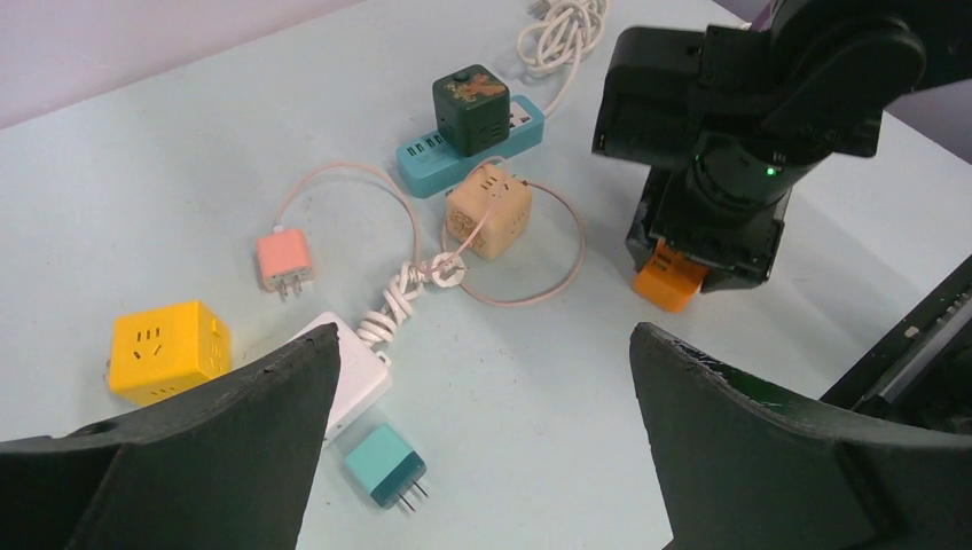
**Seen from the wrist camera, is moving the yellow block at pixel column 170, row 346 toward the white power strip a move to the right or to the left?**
right

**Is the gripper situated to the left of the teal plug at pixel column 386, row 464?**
No.

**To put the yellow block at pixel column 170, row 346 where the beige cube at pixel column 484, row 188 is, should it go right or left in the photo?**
right

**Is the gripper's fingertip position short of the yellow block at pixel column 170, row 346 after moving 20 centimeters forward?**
No.

